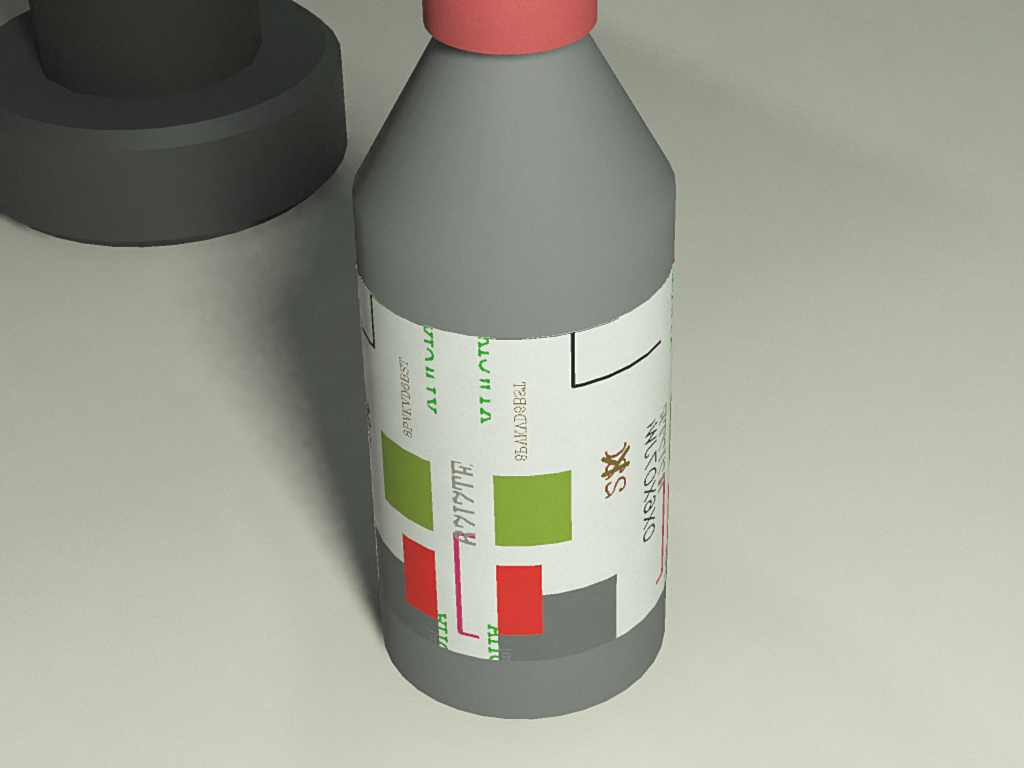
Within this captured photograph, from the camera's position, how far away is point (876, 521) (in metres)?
0.471

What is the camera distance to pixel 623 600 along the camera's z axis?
1.358ft

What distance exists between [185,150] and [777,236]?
158 millimetres

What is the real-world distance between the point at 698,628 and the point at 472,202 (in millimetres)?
122

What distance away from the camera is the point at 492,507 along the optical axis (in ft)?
1.288

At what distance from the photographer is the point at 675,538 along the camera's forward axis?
46.8 centimetres

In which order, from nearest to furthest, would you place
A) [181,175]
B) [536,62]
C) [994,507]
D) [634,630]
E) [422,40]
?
[536,62]
[634,630]
[994,507]
[181,175]
[422,40]

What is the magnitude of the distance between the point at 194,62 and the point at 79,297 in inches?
2.78

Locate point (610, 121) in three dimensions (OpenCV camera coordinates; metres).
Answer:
(0.017, -0.045, 0.370)

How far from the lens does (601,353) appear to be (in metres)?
0.378

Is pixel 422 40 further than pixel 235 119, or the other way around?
pixel 422 40

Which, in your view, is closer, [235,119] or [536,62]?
[536,62]

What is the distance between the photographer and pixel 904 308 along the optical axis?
544 millimetres

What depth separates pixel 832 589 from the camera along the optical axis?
45.2cm

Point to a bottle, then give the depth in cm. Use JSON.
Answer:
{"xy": [517, 364], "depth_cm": 37.5}

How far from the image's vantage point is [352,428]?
0.505m

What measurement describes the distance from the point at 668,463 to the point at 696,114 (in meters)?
0.241

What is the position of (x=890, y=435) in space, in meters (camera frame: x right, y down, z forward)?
(0.088, 0.012, 0.498)
